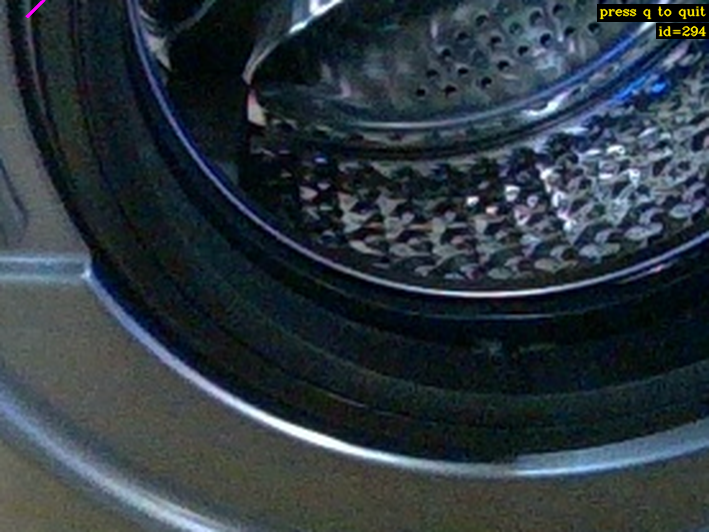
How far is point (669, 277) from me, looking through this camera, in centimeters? 50.2 centimetres.
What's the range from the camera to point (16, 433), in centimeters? 41.2 centimetres.
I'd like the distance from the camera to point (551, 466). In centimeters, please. 46.5 centimetres.
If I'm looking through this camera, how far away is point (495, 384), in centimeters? 46.5 centimetres.
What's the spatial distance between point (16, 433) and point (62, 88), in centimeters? 15.3 centimetres.
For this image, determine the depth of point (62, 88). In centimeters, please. 34.0 centimetres.
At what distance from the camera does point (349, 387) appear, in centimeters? 44.6 centimetres.
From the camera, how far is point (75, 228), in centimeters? 37.3 centimetres.
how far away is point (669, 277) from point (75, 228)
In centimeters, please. 28.5 centimetres.
